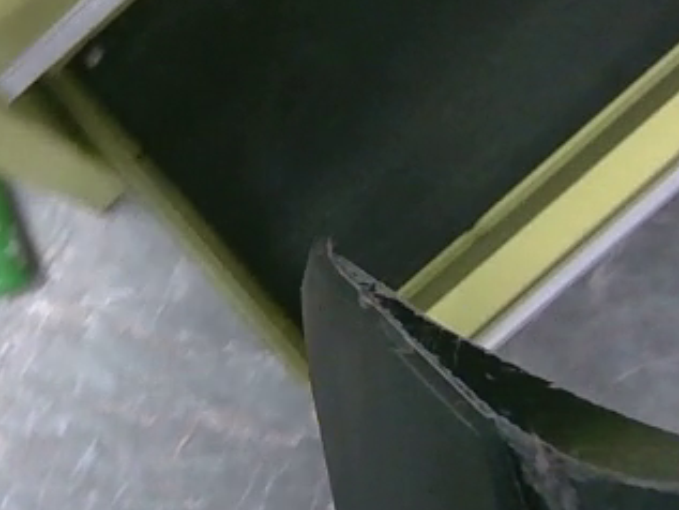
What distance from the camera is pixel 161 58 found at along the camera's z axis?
0.956 ft

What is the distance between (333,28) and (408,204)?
2.37 inches

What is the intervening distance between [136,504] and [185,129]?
12.4 cm

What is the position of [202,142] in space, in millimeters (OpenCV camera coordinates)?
(-44, -36, 294)

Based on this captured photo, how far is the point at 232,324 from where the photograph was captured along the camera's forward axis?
30.8 centimetres

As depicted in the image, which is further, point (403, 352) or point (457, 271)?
point (457, 271)

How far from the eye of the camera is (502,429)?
0.279 ft

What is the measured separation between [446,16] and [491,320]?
0.350ft

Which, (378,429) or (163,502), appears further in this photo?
(163,502)

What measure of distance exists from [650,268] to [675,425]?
4.6 cm

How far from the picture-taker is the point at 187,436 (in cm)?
30.6

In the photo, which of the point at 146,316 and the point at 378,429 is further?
the point at 146,316

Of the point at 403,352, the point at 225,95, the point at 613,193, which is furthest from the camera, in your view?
the point at 225,95

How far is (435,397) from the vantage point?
0.09 m

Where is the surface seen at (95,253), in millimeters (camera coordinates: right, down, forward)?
(-83, 0, 309)

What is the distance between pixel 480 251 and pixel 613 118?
5.7 cm

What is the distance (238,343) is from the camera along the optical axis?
0.31 m

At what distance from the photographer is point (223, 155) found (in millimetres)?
295

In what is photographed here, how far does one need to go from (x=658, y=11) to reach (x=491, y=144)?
64 mm

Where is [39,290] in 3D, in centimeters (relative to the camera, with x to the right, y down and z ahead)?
(-10.3, 1.3, 30.8)

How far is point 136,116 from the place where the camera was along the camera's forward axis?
0.956ft

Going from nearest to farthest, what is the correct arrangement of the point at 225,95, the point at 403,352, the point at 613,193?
the point at 403,352 → the point at 613,193 → the point at 225,95

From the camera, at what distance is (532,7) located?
0.30 meters
